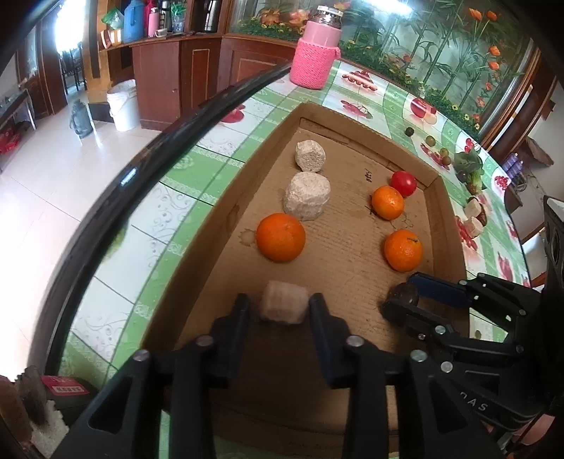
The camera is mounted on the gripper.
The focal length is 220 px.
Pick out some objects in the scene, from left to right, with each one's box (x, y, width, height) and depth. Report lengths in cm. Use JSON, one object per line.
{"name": "white plastic bucket", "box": [107, 79, 33, 53], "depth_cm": 98.7}
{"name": "shallow cardboard box", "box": [142, 103, 323, 354], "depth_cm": 10.3}
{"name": "orange fruit", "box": [256, 213, 50, 49], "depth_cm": 13.0}
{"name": "orange fruit", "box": [371, 185, 33, 35], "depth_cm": 17.2}
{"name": "orange fruit", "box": [384, 229, 39, 43], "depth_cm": 14.5}
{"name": "red cherry tomato", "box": [390, 171, 27, 26], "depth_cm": 20.2}

